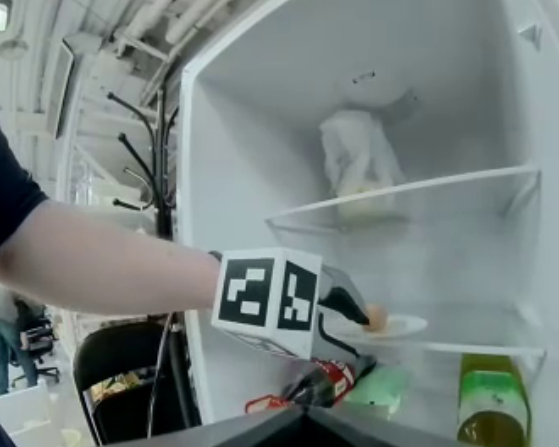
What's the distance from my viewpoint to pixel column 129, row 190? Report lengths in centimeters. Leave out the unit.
113.9
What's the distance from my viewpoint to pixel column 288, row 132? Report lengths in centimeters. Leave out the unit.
57.9
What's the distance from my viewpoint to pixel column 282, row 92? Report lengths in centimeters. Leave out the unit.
46.7
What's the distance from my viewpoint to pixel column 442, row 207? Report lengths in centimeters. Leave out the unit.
51.9
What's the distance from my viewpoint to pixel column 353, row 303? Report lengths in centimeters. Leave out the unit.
28.8
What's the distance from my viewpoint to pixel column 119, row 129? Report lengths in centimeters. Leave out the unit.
123.3
